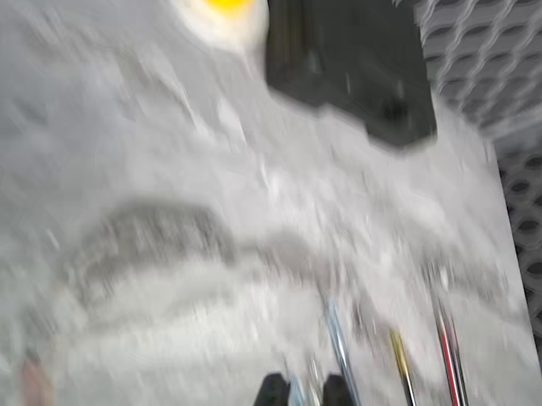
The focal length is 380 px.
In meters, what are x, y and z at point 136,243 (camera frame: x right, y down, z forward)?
(-0.085, 0.024, 0.256)

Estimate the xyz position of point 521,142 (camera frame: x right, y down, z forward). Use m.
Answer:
(0.543, -0.122, 0.766)

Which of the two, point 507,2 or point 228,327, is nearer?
point 228,327

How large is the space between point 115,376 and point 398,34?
43.7cm

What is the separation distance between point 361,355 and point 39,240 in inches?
10.97

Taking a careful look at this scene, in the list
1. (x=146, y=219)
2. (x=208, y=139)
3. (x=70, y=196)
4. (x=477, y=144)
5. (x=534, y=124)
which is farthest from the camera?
(x=534, y=124)

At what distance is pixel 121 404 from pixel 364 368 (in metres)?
0.219

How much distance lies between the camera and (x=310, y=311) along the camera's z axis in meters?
0.335

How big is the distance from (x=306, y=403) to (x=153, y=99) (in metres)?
0.250

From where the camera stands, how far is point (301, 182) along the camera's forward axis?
0.365 metres

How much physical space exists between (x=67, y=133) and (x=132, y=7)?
111 millimetres

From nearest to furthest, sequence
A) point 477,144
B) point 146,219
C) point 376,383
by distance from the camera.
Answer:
point 146,219 < point 376,383 < point 477,144

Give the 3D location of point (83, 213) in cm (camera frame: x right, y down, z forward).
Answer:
(-11.0, 0.5, 24.1)

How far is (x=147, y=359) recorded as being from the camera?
0.245m

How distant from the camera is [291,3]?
0.340 m

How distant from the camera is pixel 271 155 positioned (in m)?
0.348

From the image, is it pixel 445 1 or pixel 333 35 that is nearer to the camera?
pixel 333 35

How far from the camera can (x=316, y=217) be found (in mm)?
367

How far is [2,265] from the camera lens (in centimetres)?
21.2

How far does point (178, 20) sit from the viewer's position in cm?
31.7

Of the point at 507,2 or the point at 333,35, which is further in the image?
the point at 507,2

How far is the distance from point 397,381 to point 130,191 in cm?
30.9

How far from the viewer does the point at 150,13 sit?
0.991ft
